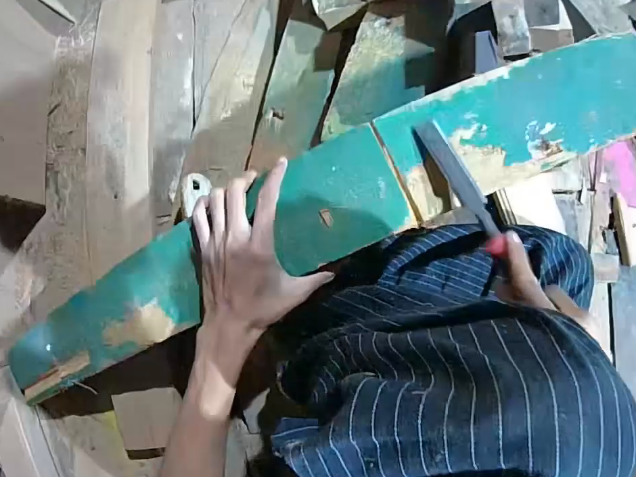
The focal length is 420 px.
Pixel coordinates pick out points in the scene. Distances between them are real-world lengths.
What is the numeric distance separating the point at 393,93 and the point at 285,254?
0.685 feet

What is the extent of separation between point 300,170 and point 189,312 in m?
0.181

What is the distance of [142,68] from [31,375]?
472 mm

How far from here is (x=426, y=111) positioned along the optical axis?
0.341m

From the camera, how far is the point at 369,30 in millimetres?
461

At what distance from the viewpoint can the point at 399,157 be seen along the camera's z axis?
1.144 ft

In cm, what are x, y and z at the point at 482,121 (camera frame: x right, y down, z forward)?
(13.8, -10.5, 33.0)

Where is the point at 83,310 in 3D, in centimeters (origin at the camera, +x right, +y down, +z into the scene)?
(-28.6, 7.7, 44.1)

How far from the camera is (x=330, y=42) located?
535 millimetres

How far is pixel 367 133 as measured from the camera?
1.165ft

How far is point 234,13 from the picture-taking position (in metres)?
0.621

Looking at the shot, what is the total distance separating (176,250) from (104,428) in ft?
1.271

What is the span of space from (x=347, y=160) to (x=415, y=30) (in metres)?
0.216

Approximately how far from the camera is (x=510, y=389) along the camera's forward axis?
0.497 feet

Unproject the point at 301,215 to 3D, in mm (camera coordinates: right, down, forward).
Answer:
(-15, -21, 374)

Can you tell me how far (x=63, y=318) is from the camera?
44.9cm

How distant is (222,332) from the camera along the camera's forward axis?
34.5 centimetres
